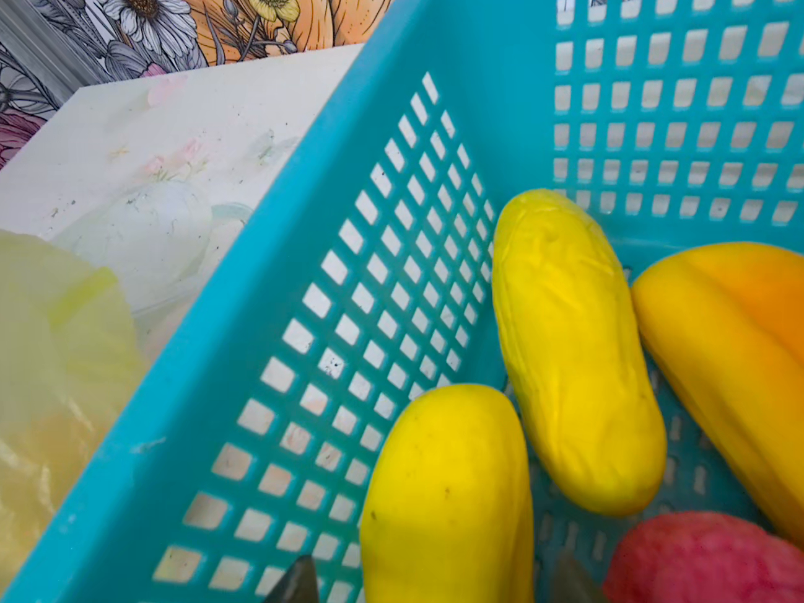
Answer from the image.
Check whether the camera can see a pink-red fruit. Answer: yep
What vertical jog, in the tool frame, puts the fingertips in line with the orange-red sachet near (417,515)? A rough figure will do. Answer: I don't see the orange-red sachet anywhere in the frame.
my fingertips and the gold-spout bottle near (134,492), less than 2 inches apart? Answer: No gold-spout bottle in view, so I can't say.
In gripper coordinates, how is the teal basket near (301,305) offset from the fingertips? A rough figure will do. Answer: 1 inch left, 2 inches up and 1 inch forward in the gripper frame.
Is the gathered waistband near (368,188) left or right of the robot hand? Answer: The camera can't see the gathered waistband from here.
